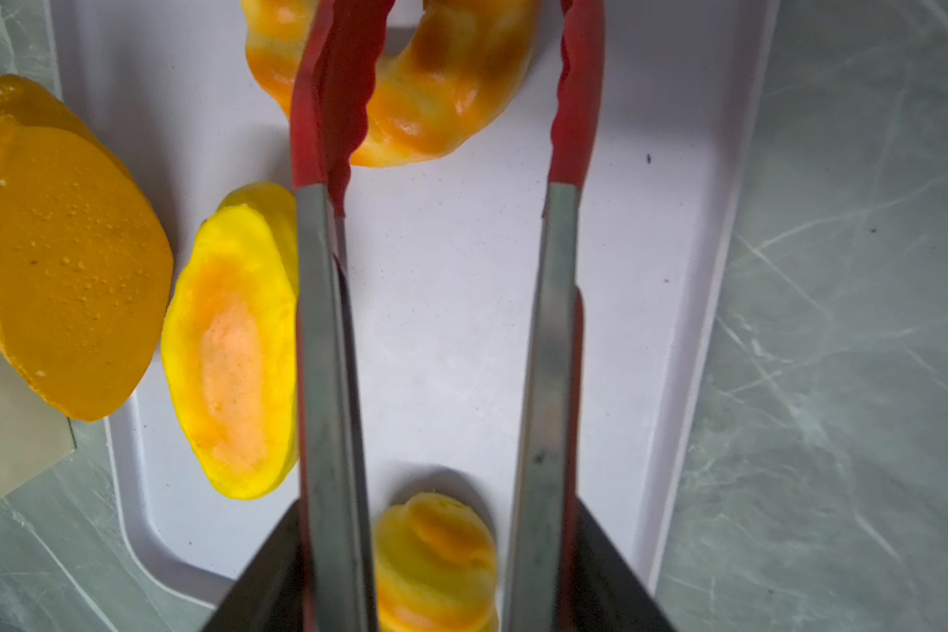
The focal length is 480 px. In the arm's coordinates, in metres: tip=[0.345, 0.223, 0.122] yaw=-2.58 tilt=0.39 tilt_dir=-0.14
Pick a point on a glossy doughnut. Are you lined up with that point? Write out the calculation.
Glossy doughnut: at (457, 77)
Going straight down, the gripper lands at: (427, 520)
Offset right in the picture ~ -0.014 m, after correcting for the viewing angle (in raw pixels, the point is right of the landing spot)
Offset up in the picture ~ 0.085 m
Picture right, in the arm's axes = (cos(yaw), sin(yaw)) = (cos(-2.58), sin(-2.58)) = (-0.846, -0.533)
Picture up, in the arm's axes = (-sin(yaw), cos(yaw)) = (0.533, -0.846)
Move = offset right * picture right + offset up * picture up = -0.014 * (-0.846, -0.533) + 0.085 * (0.533, -0.846) = (0.057, -0.064) m
Goal = tip + move = (0.345, 0.223) + (0.057, -0.064) = (0.402, 0.159) m
Length of the move = sqrt(0.057**2 + (-0.064)**2) = 0.086 m
Lined up (within 0.02 m)? 0.086 >= 0.02, so no
